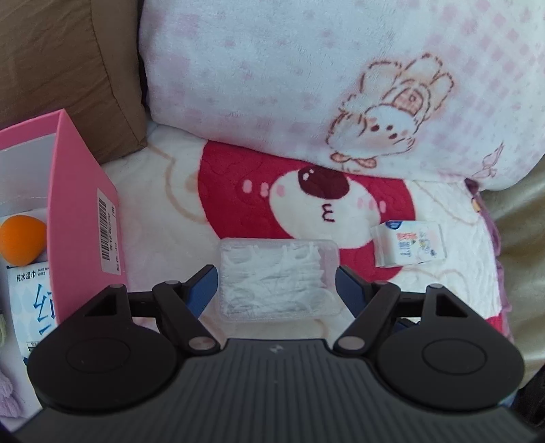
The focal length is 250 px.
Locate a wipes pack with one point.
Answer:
(31, 300)

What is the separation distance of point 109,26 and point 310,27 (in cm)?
12.4

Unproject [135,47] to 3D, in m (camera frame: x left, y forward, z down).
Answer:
(0.102, 0.137, -0.119)

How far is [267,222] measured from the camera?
8.16 inches

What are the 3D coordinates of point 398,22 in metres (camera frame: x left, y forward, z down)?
(-0.078, 0.113, -0.118)

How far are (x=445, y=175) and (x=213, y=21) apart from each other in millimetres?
317

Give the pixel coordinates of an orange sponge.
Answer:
(22, 242)

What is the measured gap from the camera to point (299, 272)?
17.8cm

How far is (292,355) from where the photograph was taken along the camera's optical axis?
5.6 cm

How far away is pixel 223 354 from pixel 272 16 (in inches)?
6.06

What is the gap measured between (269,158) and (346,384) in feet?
0.666

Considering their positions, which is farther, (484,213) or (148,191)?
(484,213)

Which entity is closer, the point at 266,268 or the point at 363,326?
the point at 363,326

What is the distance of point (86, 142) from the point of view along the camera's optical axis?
0.478 feet

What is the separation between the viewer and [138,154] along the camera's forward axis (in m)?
0.198

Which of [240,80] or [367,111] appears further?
[367,111]

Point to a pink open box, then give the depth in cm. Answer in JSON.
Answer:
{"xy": [82, 218], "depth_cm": 9.8}

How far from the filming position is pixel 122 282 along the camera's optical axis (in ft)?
0.493

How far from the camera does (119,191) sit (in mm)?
183

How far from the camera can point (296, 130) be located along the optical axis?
0.642 feet

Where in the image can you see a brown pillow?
(61, 68)

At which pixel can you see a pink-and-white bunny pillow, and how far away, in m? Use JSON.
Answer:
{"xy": [341, 85], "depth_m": 0.159}
